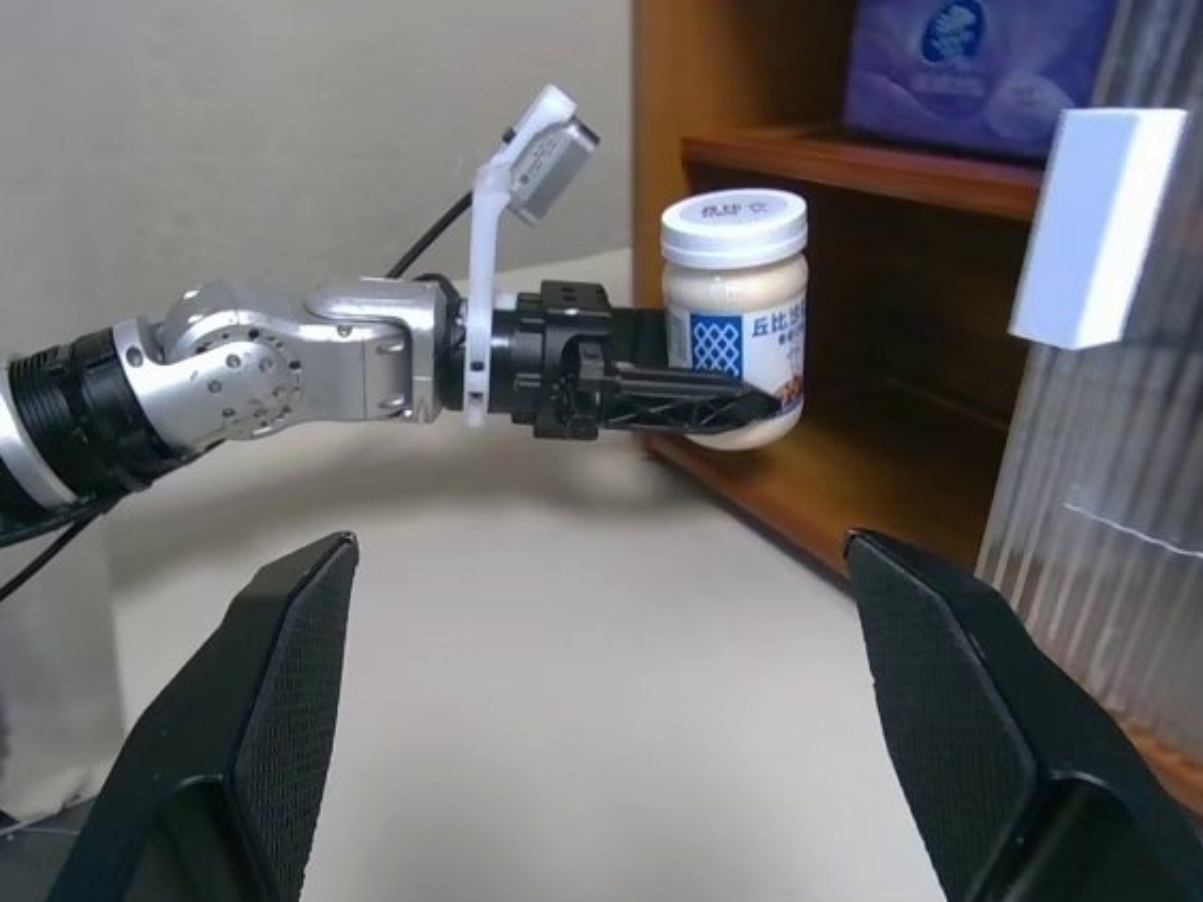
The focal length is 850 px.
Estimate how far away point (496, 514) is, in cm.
42.4
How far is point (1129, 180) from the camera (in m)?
0.194
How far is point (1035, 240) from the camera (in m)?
0.212
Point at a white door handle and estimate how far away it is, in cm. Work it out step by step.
Location: (1097, 225)
Endpoints: (1037, 207), (1150, 238)
Span in pixels = √((1150 - 1037)² + (238 - 207)²) = 117 px
Actual span ≈ 2.8 cm
Distance from the camera = focal length · actual span / span in pixels = 850 · 2.8 / 117 = 20.3 cm
